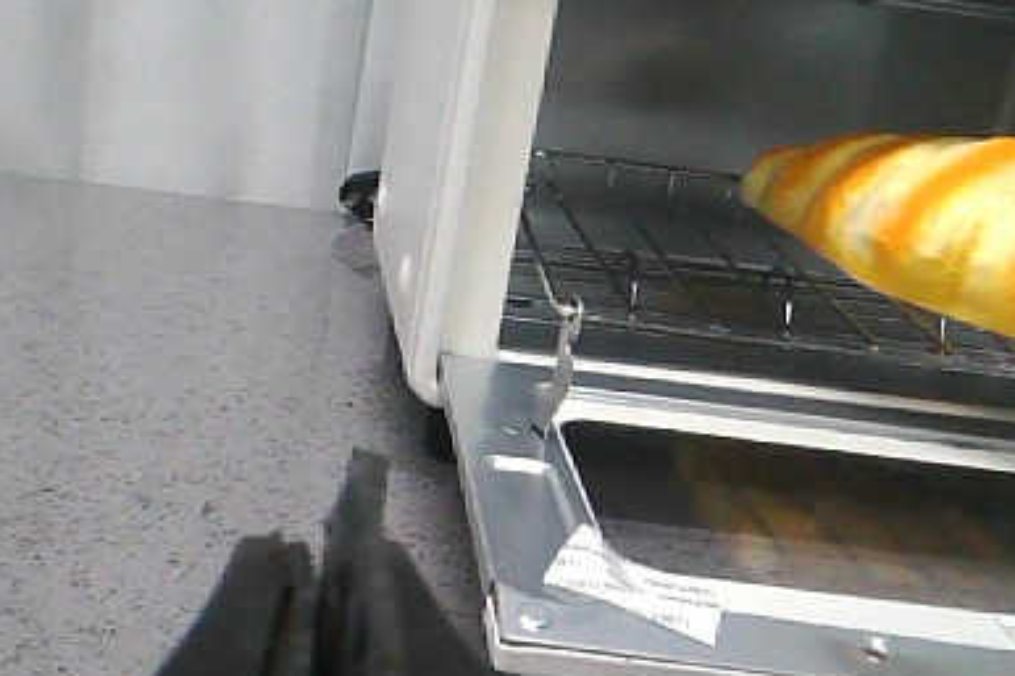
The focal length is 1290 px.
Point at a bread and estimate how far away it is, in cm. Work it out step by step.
Position in the image: (990, 232)
Endpoints: (945, 315), (1004, 137)
Size in pixels = sqrt((1004 - 945)^2 + (315 - 137)^2) = 188 px
Actual size ≈ 6.0 cm
Depth = focal length * actual size / size in pixels = 1290 * 6.0 / 188 = 41.2 cm
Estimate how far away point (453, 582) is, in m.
0.360
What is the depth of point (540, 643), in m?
0.267
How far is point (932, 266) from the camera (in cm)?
38.3
